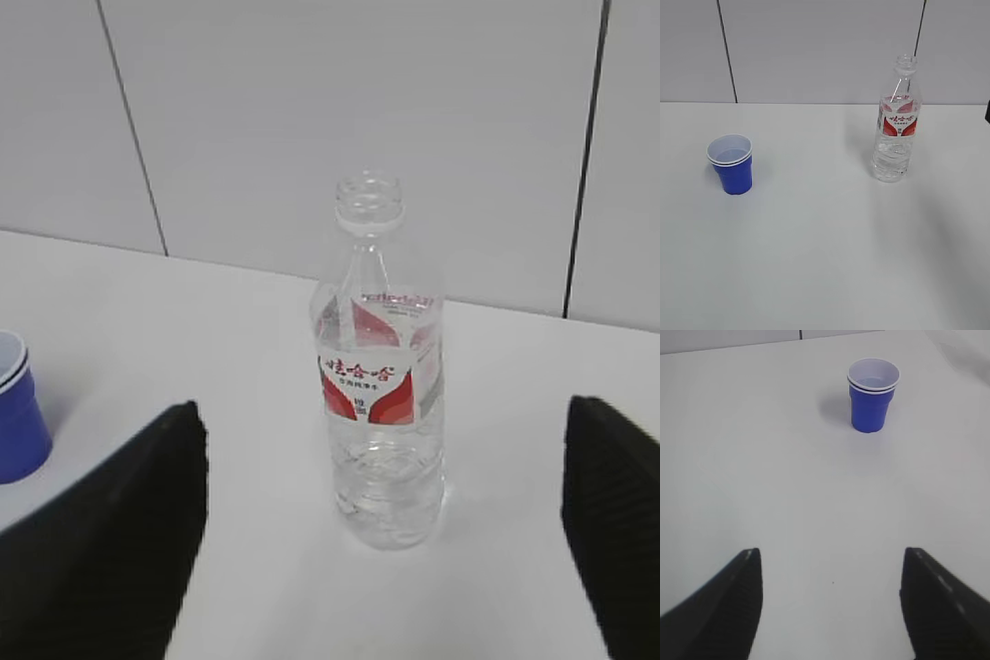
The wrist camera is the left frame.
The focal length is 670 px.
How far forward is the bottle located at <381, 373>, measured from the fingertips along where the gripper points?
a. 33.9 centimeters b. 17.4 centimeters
b. 17.4 centimeters
